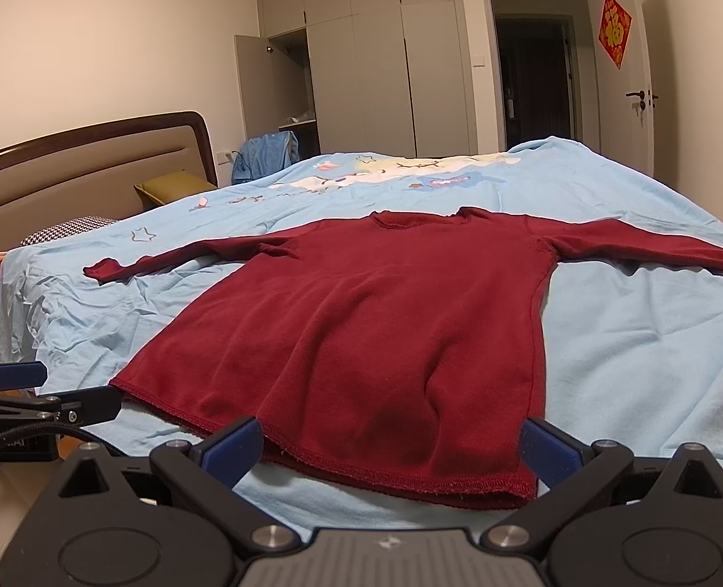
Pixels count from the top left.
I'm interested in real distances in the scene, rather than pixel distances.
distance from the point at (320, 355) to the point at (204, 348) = 12.8 centimeters.
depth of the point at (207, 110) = 267.3 centimeters.
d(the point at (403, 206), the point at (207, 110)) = 253.7 centimeters.
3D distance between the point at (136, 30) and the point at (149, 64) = 27.8 centimeters.
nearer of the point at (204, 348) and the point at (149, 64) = The point at (204, 348).
